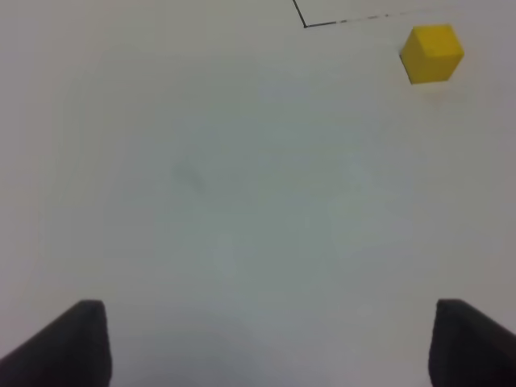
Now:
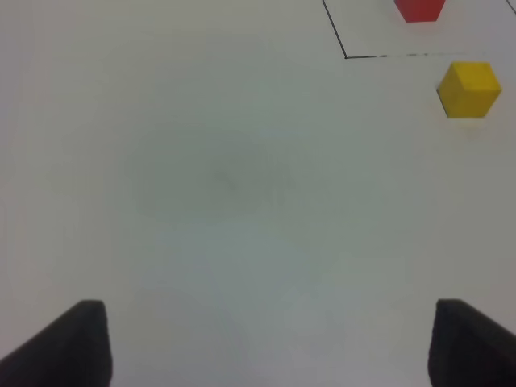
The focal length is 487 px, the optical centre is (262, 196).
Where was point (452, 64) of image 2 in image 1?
[414, 30]
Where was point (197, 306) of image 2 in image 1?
[179, 315]
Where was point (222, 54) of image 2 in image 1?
[176, 35]
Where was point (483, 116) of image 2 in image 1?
[447, 79]
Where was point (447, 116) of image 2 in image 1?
[411, 82]
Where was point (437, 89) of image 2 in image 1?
[400, 54]
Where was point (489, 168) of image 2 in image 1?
[455, 135]
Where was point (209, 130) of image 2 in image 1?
[171, 123]
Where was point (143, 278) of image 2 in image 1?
[121, 293]
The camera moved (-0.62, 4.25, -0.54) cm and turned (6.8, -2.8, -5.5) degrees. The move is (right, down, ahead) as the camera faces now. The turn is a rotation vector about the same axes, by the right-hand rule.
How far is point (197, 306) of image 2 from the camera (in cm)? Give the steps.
In image 1: (179, 315)
Lens distortion: small
Without the rotation = (179, 315) rotated by (-6.8, 2.8, 5.5) degrees = (187, 369)
Parallax in y = 369 - 306 = 63 px
Pixels from centre = 369 - 196 = 173 px
Depth = (focal length × move down - pixels from centre × move ahead) / parallax = (487 × 4.25 - 173 × (-0.54)) / 63 = (2069.75 - (-93.42)) / 63 = 2163.17 / 63 = 34.3 cm
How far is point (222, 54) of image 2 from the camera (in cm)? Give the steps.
In image 1: (176, 35)
Lens distortion: small
Without the rotation = (176, 35) rotated by (-6.8, 2.8, 5.5) degrees = (215, 92)
Parallax in y = 92 - 54 = 38 px
Pixels from centre = 92 - 196 = -104 px
Depth = (focal length × move down - pixels from centre × move ahead) / parallax = (487 × 4.25 - (-104) × (-0.54)) / 38 = (2069.75 - 56.16) / 38 = 2013.59 / 38 = 53.0 cm
